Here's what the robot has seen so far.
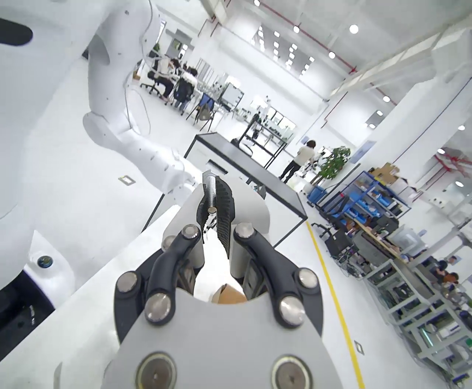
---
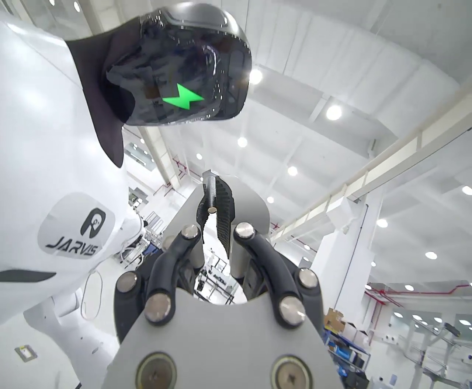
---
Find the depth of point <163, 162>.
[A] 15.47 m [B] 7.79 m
B

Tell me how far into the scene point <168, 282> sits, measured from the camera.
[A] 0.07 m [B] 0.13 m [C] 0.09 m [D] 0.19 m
A

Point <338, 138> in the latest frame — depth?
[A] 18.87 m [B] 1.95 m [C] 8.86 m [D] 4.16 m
D

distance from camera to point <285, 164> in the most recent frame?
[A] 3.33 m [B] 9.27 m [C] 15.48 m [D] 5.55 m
D

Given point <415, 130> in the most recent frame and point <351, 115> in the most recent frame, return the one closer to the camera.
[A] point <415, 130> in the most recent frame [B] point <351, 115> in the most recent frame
A

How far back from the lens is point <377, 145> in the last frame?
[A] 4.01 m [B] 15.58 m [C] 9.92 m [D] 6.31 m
A

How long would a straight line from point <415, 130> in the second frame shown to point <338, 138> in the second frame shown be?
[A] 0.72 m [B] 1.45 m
B

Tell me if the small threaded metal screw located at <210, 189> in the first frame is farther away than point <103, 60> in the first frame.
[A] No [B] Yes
A

